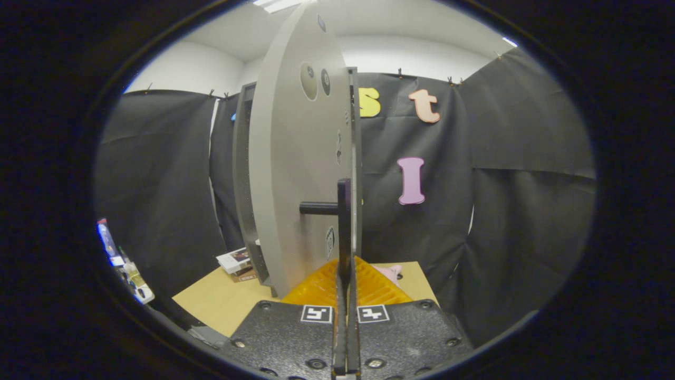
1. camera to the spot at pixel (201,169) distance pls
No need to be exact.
82 cm
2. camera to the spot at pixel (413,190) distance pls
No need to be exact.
92 cm
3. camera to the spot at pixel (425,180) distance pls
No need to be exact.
90 cm
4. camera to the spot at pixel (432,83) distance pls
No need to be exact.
81 cm
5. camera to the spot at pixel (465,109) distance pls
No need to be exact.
78 cm
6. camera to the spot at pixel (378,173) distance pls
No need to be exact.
92 cm
